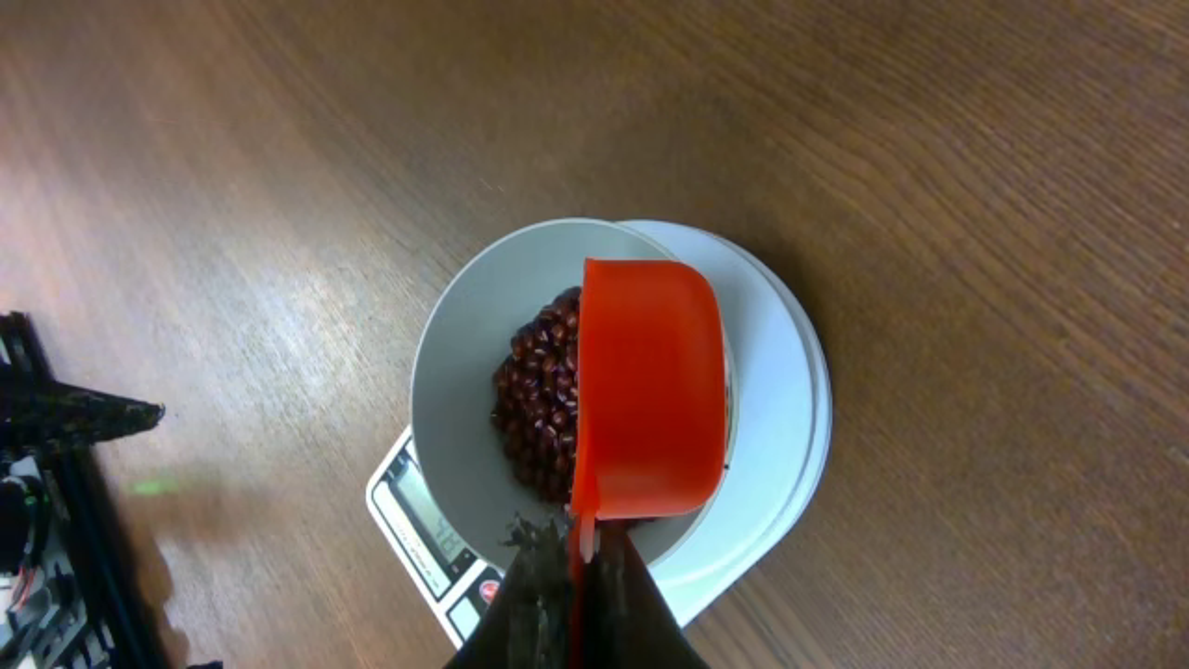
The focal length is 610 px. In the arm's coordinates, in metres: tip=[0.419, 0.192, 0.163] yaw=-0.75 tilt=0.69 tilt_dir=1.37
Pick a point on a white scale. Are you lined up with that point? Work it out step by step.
White scale: at (783, 428)
Where the gripper would land if lowered straight down: (737, 482)
Gap right in the image ≈ 0.016 m
Gap up in the image ≈ 0.019 m
Image right, in the arm's axes = (cos(yaw), sin(yaw)) = (cos(-0.75), sin(-0.75)) = (0.732, -0.682)
Image up, in the arm's axes = (-sin(yaw), cos(yaw)) = (0.682, 0.732)
Move = gap right · image right + gap up · image up = 0.016 · (0.732, -0.682) + 0.019 · (0.682, 0.732) = (0.025, 0.003) m
Goal = tip + move = (0.419, 0.192) + (0.025, 0.003) = (0.444, 0.195) m
Distance to move = √(0.025² + 0.003²) = 0.025 m
Lined up (within 0.02 m)? 0.025 ≥ 0.02, so no
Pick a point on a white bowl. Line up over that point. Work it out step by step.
White bowl: at (526, 268)
Where the gripper would land if lowered straight down: (737, 482)
Gap right in the image ≈ -0.072 m
Gap up in the image ≈ 0.078 m
Image right, in the arm's axes = (cos(yaw), sin(yaw)) = (cos(-0.75), sin(-0.75)) = (0.732, -0.682)
Image up, in the arm's axes = (-sin(yaw), cos(yaw)) = (0.682, 0.732)
Move = gap right · image right + gap up · image up = -0.072 · (0.732, -0.682) + 0.078 · (0.682, 0.732) = (0.000, 0.106) m
Goal = tip + move = (0.419, 0.192) + (0.000, 0.106) = (0.419, 0.298) m
Distance to move = √(0.000² + 0.106²) = 0.106 m
Already lined up (within 0.02 m)? 0.106 ≥ 0.02, so no
